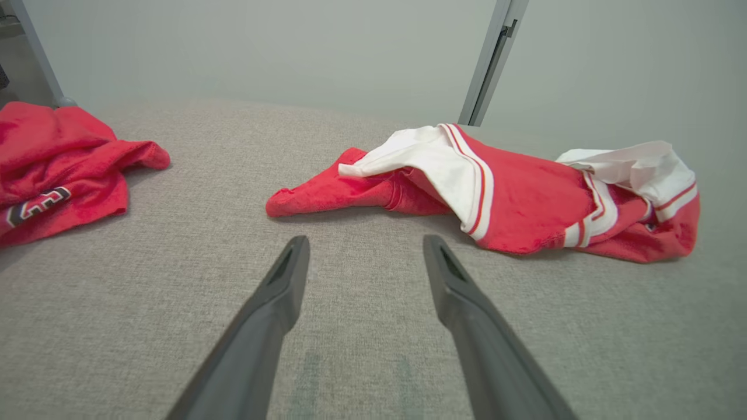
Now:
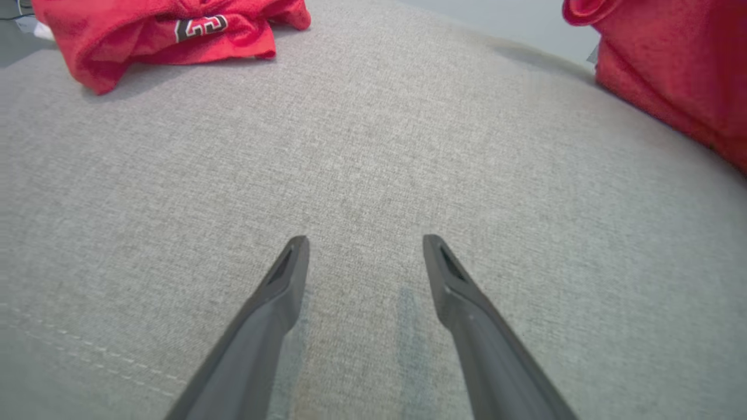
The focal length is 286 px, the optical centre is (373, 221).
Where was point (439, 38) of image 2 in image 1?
[305, 144]
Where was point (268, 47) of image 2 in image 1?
[118, 205]
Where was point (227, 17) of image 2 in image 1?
[69, 186]
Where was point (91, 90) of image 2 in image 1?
out of view
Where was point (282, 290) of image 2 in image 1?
on the gripper
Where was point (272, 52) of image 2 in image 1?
[122, 209]
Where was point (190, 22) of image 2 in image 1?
[25, 205]
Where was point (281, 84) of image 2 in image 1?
[132, 241]
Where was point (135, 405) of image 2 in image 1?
out of view
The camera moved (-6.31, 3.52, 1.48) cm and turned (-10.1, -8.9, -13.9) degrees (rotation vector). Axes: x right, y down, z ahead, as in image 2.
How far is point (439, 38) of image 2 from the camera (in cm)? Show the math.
In image 1: (305, 144)
Lens distortion: small
With the camera's turn undone = (305, 144) rotated by (10.1, 8.9, 13.9) degrees = (375, 79)
Shift in x = 375 - 439 = -64 px
Pixels from centre = 375 - 373 = 2 px
Depth = (focal length * move right - pixels from centre * move ahead) / shift = (286 * (-6.31) - 2 * 1.48) / (-64) = (-1804.66 - 2.96) / (-64) = -1807.62 / (-64) = 28.2 cm
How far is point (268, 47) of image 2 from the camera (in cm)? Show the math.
In image 1: (118, 205)
Lens distortion: too large to triangulate
Estimated depth ≈ 19.6 cm
